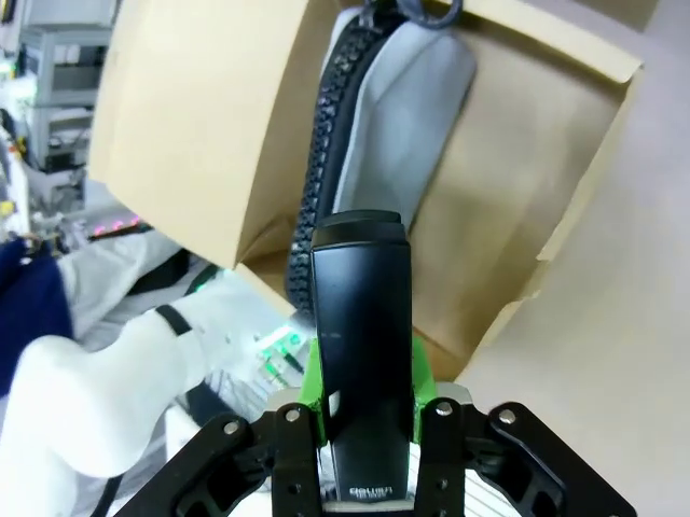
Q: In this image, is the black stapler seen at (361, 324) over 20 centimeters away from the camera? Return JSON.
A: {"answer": false}
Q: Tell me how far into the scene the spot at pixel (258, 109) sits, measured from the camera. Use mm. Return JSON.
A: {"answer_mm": 238}
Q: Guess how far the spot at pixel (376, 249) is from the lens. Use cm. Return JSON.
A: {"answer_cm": 10.4}
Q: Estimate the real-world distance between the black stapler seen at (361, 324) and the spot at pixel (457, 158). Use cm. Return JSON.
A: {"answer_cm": 19.6}
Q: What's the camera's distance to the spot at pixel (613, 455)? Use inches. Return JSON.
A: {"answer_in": 9.7}
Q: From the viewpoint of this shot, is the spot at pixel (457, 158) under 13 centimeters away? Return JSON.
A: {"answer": false}
